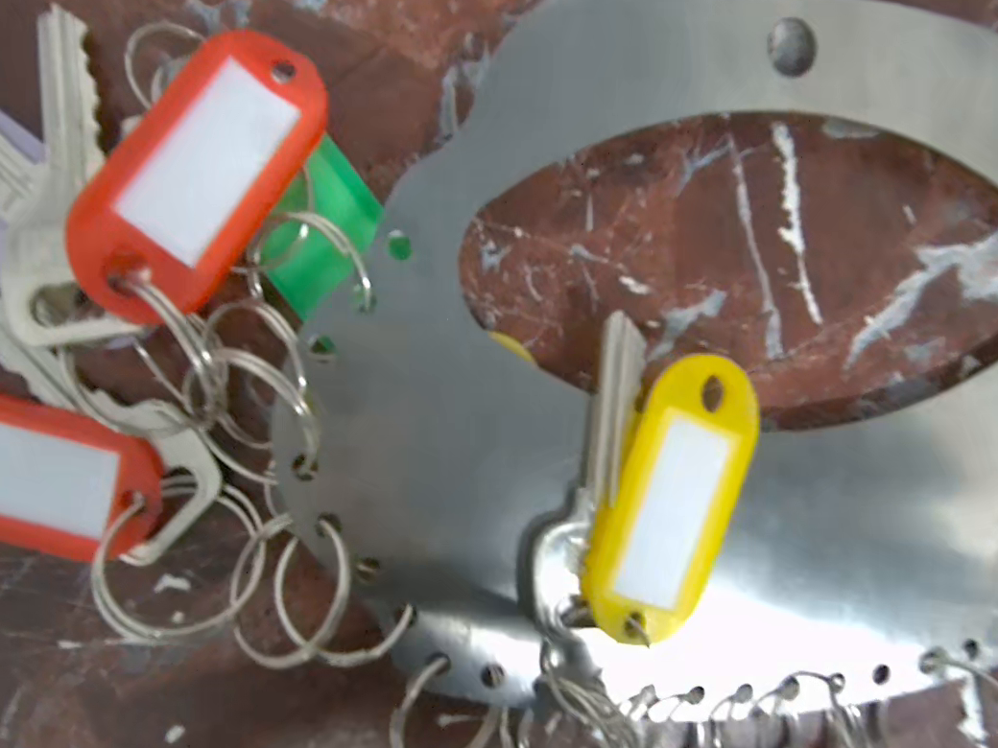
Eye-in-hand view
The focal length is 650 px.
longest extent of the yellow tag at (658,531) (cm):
4.9
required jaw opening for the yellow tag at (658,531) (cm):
2.1
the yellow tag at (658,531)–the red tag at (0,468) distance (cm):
10.9
